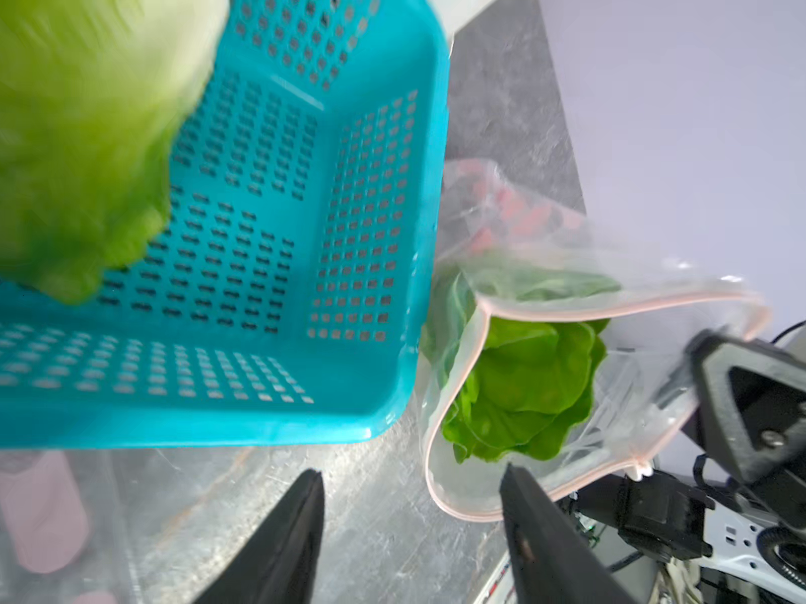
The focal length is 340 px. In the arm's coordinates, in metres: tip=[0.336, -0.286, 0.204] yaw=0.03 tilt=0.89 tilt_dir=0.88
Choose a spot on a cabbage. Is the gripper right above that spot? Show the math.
Cabbage: at (61, 89)
Going straight down, the gripper lands at: (304, 440)
Gap right in the picture ≈ -0.092 m
Gap up in the picture ≈ 0.125 m
Picture right, in the arm's axes = (cos(yaw), sin(yaw)) = (cos(0.03), sin(0.03)) = (1.000, 0.030)
Picture up, in the arm's axes = (-sin(yaw), cos(yaw)) = (-0.030, 1.000)
Move = gap right × picture right + gap up × picture up = -0.092 × (1.000, 0.030) + 0.125 × (-0.030, 1.000) = (-0.096, 0.122) m
Target = tip + move = (0.336, -0.286) + (-0.096, 0.122) = (0.240, -0.164) m
Distance to move = √((-0.096)² + 0.122²) = 0.155 m
Lined up (within 0.02 m)? 0.155 ≥ 0.02, so no
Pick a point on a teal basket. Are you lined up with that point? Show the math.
Teal basket: at (249, 338)
Going straight down, the gripper lands at: (304, 440)
Gap right in the picture ≈ 0.000 m
Gap up in the picture ≈ 0.046 m
Picture right, in the arm's axes = (cos(yaw), sin(yaw)) = (cos(0.03), sin(0.03)) = (1.000, 0.030)
Picture up, in the arm's axes = (-sin(yaw), cos(yaw)) = (-0.030, 1.000)
Move = gap right × picture right + gap up × picture up = 0.000 × (1.000, 0.030) + 0.046 × (-0.030, 1.000) = (-0.001, 0.046) m
Target = tip + move = (0.336, -0.286) + (-0.001, 0.046) = (0.335, -0.240) m
Distance to move = √((-0.001)² + 0.046²) = 0.046 m
Lined up (within 0.02 m)? 0.046 ≥ 0.02, so no
